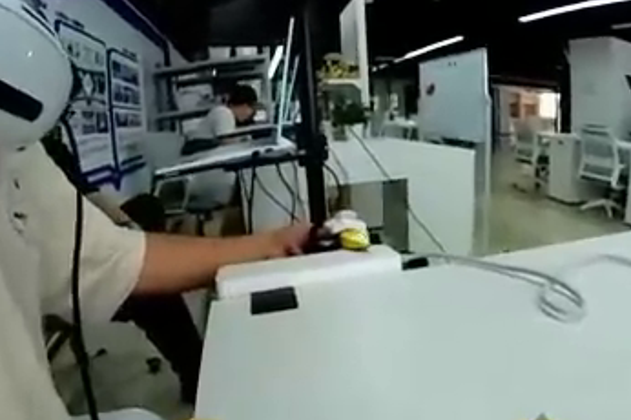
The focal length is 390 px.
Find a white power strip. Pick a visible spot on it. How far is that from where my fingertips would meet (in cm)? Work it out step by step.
Where the fingertips would meet: pixel (399, 413), depth: about 12.8 cm
White power strip: pixel (248, 278), depth: about 42.6 cm
Forward = object depth - fingertip depth = 42.6 - 12.8 = 29.8 cm
Right of the fingertips: about -14.7 cm
Down from the fingertips: about -3.1 cm
Distance = sqrt(forward^2 + right^2 + down^2) = sqrt(29.8^2 + (-14.7)^2 + (-3.1)^2) = 33.4 cm
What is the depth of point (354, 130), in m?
3.023
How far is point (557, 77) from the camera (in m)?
5.005
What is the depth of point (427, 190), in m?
1.921
